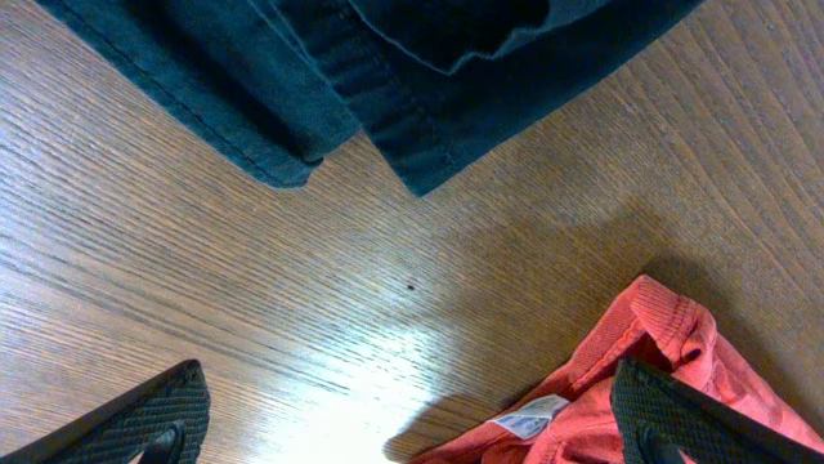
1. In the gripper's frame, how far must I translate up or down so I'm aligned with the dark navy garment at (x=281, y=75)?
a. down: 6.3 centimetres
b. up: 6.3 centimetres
b.
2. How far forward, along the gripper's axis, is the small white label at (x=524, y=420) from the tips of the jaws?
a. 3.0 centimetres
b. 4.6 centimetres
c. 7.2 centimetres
c.
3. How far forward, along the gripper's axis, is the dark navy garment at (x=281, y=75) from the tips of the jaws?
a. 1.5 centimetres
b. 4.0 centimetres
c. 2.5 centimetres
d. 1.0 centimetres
c.
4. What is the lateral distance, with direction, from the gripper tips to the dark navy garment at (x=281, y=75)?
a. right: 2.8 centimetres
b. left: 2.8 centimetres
b.
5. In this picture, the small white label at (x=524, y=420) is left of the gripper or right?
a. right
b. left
a.
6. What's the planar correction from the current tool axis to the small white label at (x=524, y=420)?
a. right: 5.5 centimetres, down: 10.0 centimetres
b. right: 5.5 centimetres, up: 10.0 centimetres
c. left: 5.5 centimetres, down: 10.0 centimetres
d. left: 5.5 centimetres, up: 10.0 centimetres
a.
